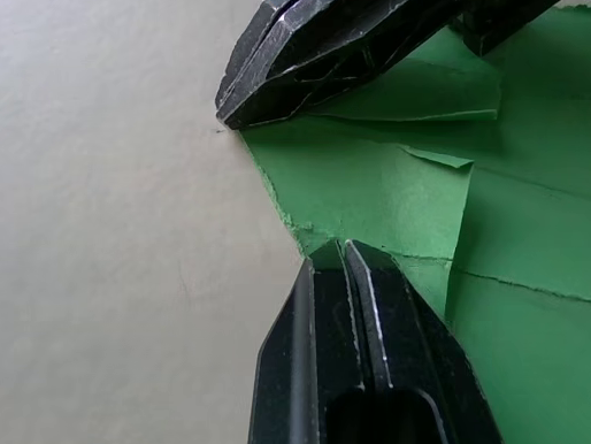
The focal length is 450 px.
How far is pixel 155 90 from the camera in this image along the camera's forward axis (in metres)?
0.126

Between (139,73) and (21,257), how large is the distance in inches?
2.34

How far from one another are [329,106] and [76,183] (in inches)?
2.62

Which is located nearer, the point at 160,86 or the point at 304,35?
the point at 304,35

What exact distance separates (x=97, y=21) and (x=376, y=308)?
126mm

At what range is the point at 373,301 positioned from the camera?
68 millimetres

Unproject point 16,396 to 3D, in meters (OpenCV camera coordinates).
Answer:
(-0.054, 0.034, 0.088)

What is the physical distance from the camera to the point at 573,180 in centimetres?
11.2

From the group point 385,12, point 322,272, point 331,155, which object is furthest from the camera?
point 331,155

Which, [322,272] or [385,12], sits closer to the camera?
[322,272]

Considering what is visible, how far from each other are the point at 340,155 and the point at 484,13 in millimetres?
52

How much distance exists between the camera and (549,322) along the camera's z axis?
9.6 cm

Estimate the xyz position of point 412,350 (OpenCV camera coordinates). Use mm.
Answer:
(16, 18, 62)

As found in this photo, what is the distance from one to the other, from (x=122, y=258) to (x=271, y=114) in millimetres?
50

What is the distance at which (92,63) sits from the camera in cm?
13.0

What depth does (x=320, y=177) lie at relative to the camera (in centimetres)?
11.6

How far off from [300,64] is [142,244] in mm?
54

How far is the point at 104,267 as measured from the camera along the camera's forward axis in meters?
0.101

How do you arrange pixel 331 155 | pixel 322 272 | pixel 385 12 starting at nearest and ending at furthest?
1. pixel 322 272
2. pixel 385 12
3. pixel 331 155

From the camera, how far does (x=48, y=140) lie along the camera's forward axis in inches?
4.60

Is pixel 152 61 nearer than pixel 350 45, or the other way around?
pixel 350 45

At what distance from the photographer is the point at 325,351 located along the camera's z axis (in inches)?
2.40

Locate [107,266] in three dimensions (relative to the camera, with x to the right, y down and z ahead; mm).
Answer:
(-42, 10, 101)
